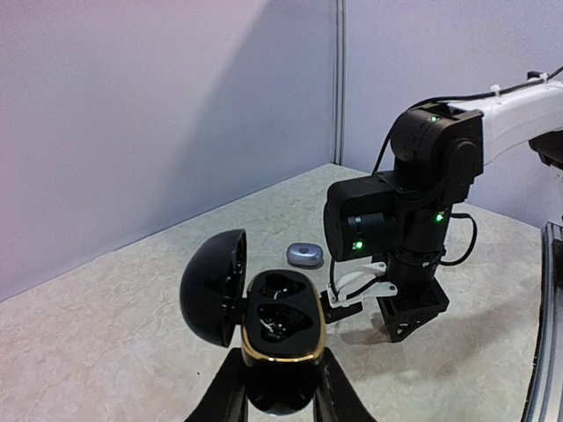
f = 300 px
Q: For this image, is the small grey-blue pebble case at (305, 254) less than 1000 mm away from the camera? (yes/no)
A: yes
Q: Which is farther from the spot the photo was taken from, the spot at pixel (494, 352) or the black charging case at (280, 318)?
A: the spot at pixel (494, 352)
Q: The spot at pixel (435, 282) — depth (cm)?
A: around 30.6 cm
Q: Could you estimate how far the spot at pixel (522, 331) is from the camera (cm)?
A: around 32.1 cm
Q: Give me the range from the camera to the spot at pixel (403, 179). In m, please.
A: around 0.255 m
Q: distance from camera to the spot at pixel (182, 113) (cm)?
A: around 59.5 cm
